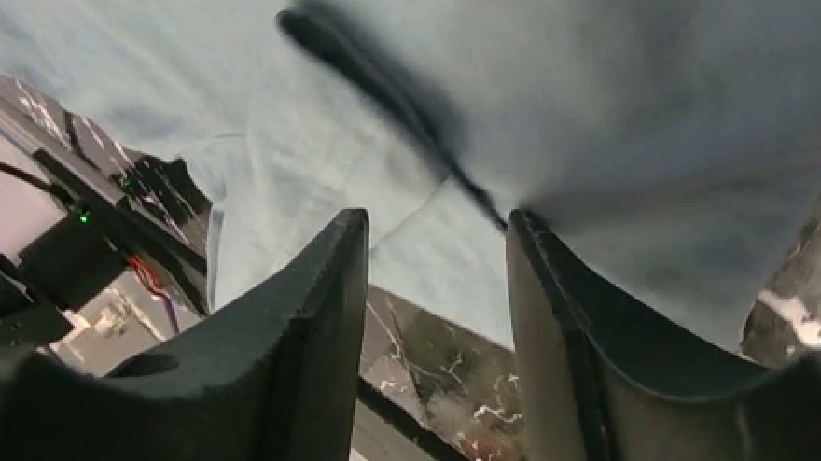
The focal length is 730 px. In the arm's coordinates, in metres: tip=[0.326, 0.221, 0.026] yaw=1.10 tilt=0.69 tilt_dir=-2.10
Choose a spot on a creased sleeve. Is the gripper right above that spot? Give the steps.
Creased sleeve: at (402, 101)
Spot straight below the gripper: (478, 179)
Error right in the picture ≈ -0.019 m
Error up in the picture ≈ 0.011 m
Picture right, in the arm's axes = (cos(yaw), sin(yaw)) = (cos(1.10), sin(1.10)) = (0.454, 0.891)
Picture up, in the arm's axes = (-sin(yaw), cos(yaw)) = (-0.891, 0.454)
Move = error right × picture right + error up × picture up = -0.019 × (0.454, 0.891) + 0.011 × (-0.891, 0.454) = (-0.018, -0.012) m
New position = tip + move = (0.326, 0.221) + (-0.018, -0.012) = (0.308, 0.209) m
Distance to move = √((-0.018)² + (-0.012)²) = 0.022 m
Lined up (within 0.02 m)? 0.022 ≥ 0.02, so no
